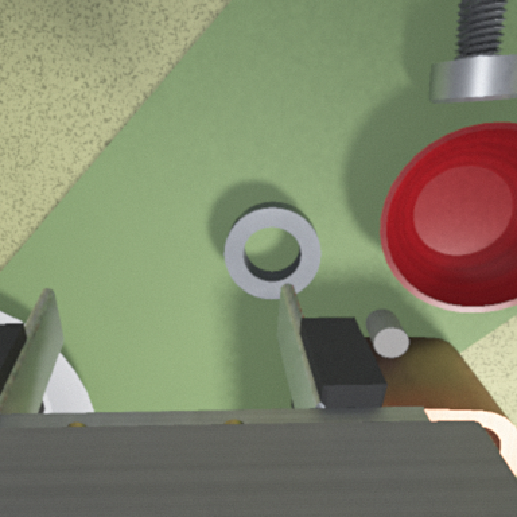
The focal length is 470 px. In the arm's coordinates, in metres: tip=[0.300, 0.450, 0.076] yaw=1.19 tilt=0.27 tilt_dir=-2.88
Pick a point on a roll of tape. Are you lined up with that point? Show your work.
Roll of tape: at (264, 278)
Going straight down, the gripper lands at: (215, 221)
Offset right in the image ≈ 0.030 m
Offset up in the image ≈ -0.029 m
Image right, in the arm's axes = (cos(yaw), sin(yaw)) = (cos(1.19), sin(1.19)) = (0.372, 0.928)
Image up, in the arm's axes = (-sin(yaw), cos(yaw)) = (-0.928, 0.372)
Move = offset right × image right + offset up × image up = 0.030 × (0.372, 0.928) + (-0.029) × (-0.928, 0.372) = (0.038, 0.017) m
Target = tip + move = (0.300, 0.450) + (0.038, 0.017) = (0.338, 0.467) m
Length of the move = √(0.038² + 0.017²) = 0.042 m
Lined up (within 0.02 m)? 0.042 ≥ 0.02, so no
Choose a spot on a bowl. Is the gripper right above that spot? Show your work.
Bowl: at (467, 218)
Going straight down, the gripper lands at: (215, 221)
Offset right in the image ≈ 0.136 m
Offset up in the image ≈ 0.006 m
Image right, in the arm's axes = (cos(yaw), sin(yaw)) = (cos(1.19), sin(1.19)) = (0.372, 0.928)
Image up, in the arm's axes = (-sin(yaw), cos(yaw)) = (-0.928, 0.372)
Move = offset right × image right + offset up × image up = 0.136 × (0.372, 0.928) + 0.006 × (-0.928, 0.372) = (0.045, 0.128) m
Target = tip + move = (0.300, 0.450) + (0.045, 0.128) = (0.345, 0.578) m
Length of the move = √(0.045² + 0.128²) = 0.136 m
Lined up (within 0.02 m)? 0.136 ≥ 0.02, so no
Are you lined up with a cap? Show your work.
Cap: at (387, 333)
Going straight down, the gripper lands at: (215, 221)
Offset right in the image ≈ 0.097 m
Offset up in the image ≈ -0.054 m
Image right, in the arm's axes = (cos(yaw), sin(yaw)) = (cos(1.19), sin(1.19)) = (0.372, 0.928)
Image up, in the arm's axes = (-sin(yaw), cos(yaw)) = (-0.928, 0.372)
Move = offset right × image right + offset up × image up = 0.097 × (0.372, 0.928) + (-0.054) × (-0.928, 0.372) = (0.086, 0.070) m
Target = tip + move = (0.300, 0.450) + (0.086, 0.070) = (0.386, 0.520) m
Length of the move = √(0.086² + 0.070²) = 0.111 m
Lined up (within 0.02 m)? 0.111 ≥ 0.02, so no
